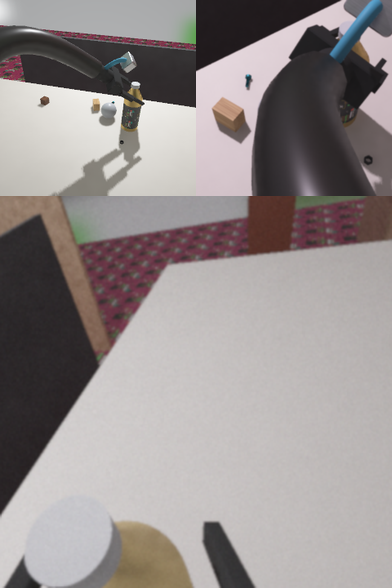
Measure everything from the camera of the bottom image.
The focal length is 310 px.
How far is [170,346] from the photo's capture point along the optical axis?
1.726 ft

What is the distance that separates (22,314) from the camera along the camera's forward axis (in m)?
0.726

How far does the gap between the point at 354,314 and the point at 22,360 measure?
2.342ft

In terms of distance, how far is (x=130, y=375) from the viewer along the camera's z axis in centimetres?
47.9

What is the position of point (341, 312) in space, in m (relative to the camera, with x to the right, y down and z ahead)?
(0.214, -0.119, 0.536)

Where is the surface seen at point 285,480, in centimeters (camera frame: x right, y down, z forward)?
(8.4, 8.8, 32.4)

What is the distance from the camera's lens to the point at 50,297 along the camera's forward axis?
826 millimetres

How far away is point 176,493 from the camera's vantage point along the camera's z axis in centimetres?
31.9

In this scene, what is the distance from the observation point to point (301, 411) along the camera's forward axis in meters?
0.390

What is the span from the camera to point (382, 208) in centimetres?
231.1

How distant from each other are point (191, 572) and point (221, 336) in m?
0.367

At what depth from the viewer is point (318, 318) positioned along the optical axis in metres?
0.532

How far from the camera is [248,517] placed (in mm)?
296

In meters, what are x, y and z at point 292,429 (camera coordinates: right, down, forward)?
(0.103, 0.043, 0.372)

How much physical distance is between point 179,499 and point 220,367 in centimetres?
21.8
